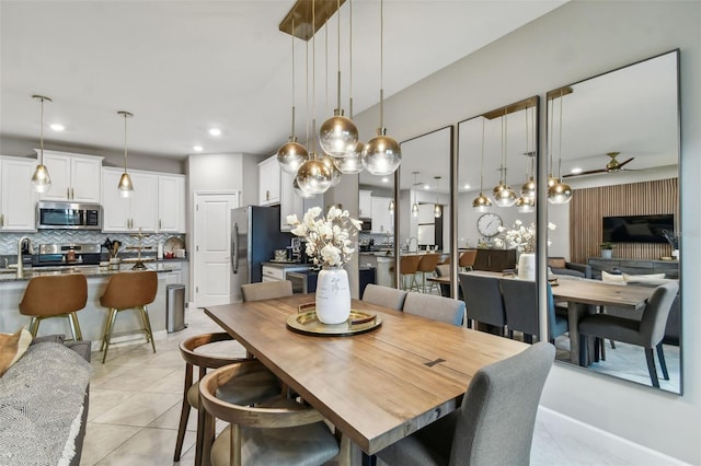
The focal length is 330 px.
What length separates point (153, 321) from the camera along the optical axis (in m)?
3.98

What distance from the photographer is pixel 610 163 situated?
2061 mm

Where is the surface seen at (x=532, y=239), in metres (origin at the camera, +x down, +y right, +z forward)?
(0.04, 1.29, 2.31)

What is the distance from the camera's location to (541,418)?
7.15 ft

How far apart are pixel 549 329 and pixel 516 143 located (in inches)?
53.1

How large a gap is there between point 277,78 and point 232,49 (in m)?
0.55

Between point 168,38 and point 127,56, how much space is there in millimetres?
530

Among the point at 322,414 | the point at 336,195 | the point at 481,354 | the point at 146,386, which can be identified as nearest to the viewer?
the point at 322,414

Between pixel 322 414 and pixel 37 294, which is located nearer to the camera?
pixel 322 414

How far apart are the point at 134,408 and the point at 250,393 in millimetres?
1445

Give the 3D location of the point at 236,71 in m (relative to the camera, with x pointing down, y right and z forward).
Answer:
(-1.50, -1.06, 3.04)

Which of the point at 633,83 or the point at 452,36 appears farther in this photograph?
the point at 452,36

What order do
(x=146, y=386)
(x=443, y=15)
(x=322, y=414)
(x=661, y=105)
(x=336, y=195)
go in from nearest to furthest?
(x=322, y=414) < (x=661, y=105) < (x=443, y=15) < (x=146, y=386) < (x=336, y=195)

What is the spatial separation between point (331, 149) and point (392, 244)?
6.78 ft

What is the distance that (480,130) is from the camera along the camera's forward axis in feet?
8.82

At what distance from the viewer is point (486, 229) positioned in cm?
271

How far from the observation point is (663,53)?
172 cm

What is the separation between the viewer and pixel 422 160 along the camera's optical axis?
3229 millimetres

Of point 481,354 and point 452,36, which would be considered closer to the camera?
point 481,354

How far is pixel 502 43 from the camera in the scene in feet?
8.13

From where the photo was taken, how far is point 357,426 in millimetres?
863

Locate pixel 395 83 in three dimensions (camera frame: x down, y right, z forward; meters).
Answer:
(-1.48, 0.45, 3.23)

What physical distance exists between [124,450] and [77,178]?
15.8 feet
